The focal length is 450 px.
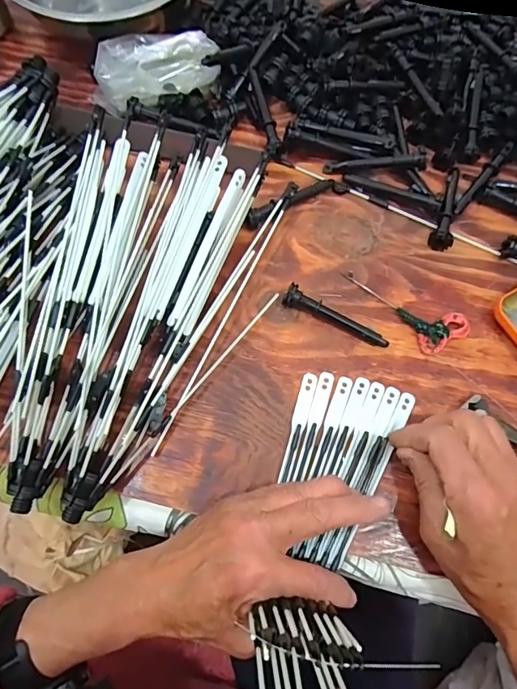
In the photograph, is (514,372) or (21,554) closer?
(514,372)

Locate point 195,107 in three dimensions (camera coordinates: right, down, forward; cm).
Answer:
(-6.3, -23.9, 45.6)

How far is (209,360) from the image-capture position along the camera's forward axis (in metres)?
0.373

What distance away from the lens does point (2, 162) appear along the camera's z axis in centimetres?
36.4

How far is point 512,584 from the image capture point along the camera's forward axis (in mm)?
272

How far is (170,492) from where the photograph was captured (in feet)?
1.113

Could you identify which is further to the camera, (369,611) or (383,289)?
(369,611)

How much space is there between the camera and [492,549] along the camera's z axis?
10.66 inches

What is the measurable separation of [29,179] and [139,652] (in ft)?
1.449

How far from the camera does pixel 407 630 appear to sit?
0.497 m

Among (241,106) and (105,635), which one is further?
(241,106)

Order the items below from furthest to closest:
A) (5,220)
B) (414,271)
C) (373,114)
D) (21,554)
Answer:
(21,554), (373,114), (414,271), (5,220)

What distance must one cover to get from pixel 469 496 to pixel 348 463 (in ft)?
0.296

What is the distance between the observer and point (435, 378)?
0.374 metres

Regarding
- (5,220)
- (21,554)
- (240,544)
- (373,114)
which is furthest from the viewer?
(21,554)

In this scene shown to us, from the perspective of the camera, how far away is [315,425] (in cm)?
35.2

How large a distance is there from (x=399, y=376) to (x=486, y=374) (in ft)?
0.239

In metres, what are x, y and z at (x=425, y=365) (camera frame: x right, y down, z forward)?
(0.139, 0.017, 0.378)

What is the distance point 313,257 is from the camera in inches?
16.38

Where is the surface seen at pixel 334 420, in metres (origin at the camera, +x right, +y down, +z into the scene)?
(0.060, 0.060, 0.355)

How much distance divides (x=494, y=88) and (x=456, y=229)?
17.9cm

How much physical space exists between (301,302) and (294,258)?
56 mm

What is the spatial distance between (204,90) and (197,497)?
15.84 inches
